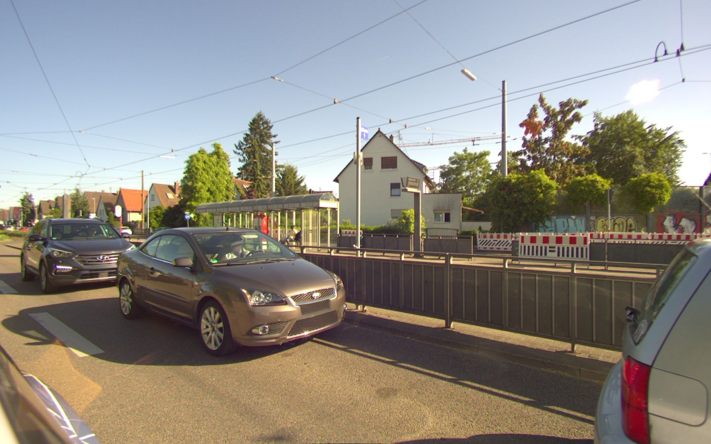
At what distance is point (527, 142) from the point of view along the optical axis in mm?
26967

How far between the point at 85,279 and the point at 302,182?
6078 centimetres

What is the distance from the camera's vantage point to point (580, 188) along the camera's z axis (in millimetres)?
20400

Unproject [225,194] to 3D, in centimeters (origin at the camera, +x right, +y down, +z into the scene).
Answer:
(-1771, -359, 5254)

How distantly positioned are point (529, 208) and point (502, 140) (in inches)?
181

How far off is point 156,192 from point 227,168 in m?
29.5

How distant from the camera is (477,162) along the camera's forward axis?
192 feet

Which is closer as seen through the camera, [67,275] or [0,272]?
[67,275]

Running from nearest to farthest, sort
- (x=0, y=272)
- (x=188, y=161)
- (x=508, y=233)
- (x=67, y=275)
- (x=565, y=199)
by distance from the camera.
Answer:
(x=67, y=275) < (x=0, y=272) < (x=508, y=233) < (x=565, y=199) < (x=188, y=161)

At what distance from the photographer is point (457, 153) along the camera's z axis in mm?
60148

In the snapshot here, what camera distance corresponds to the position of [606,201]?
66.2 feet

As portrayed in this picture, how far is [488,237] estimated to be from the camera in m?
21.5

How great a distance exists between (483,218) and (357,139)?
139 feet

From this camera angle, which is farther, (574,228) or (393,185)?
(393,185)

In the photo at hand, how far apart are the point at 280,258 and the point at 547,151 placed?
25.6m

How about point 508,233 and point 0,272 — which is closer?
point 0,272

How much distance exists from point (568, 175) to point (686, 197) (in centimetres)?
1656

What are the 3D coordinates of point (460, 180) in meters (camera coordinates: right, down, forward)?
(17.76, -6.37, 59.47)

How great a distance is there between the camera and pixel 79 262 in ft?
26.6

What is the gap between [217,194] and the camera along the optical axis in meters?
50.3

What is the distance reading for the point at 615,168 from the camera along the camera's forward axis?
4136 centimetres

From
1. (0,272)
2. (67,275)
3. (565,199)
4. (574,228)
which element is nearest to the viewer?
(67,275)

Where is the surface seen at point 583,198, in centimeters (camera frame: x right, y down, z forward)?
(1289, -120, 2039)
